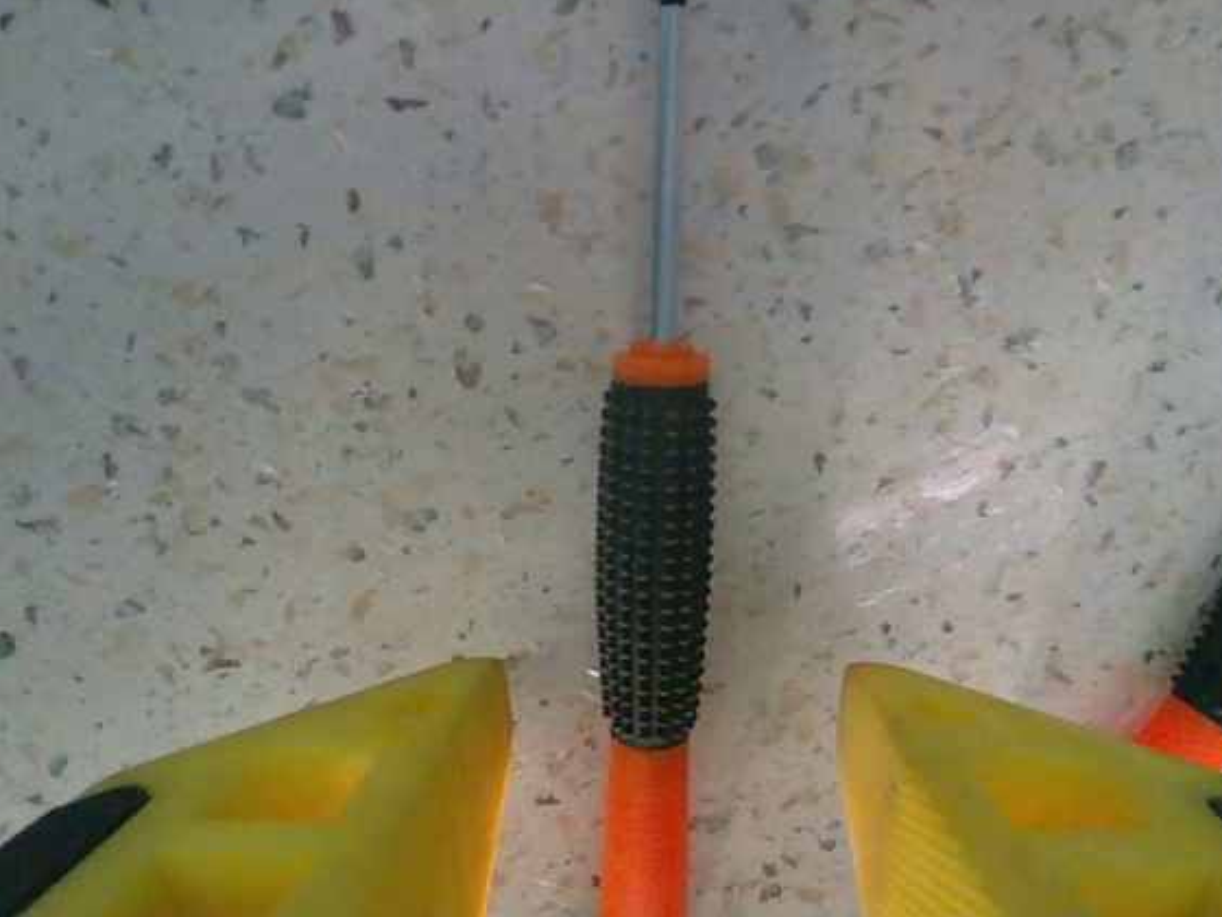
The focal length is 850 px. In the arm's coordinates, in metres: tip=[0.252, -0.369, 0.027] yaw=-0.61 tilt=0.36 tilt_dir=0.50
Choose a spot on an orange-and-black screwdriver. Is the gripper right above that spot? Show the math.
Orange-and-black screwdriver: at (657, 575)
Going straight down, the gripper lands at: (666, 689)
Offset right in the picture: about -0.001 m
Offset up in the picture: about 0.014 m
Picture right, in the arm's axes = (cos(yaw), sin(yaw)) = (cos(-0.61), sin(-0.61)) = (0.820, -0.573)
Picture up, in the arm's axes = (-sin(yaw), cos(yaw)) = (0.573, 0.820)
Move = offset right * picture right + offset up * picture up = -0.001 * (0.820, -0.573) + 0.014 * (0.573, 0.820) = (0.007, 0.012) m
Goal = tip + move = (0.252, -0.369) + (0.007, 0.012) = (0.259, -0.357) m
Distance to move = sqrt(0.007^2 + 0.012^2) = 0.014 m
Lined up (within 0.02 m)? 0.014 < 0.02, so yes
